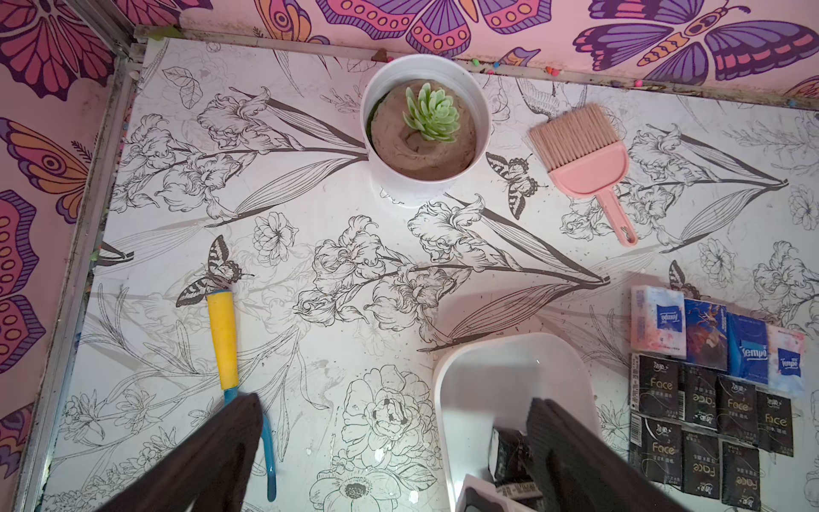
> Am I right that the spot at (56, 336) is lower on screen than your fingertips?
no
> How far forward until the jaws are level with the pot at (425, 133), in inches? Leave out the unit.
9.1
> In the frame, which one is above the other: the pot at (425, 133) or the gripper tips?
the pot at (425, 133)
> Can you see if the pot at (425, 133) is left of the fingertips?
no
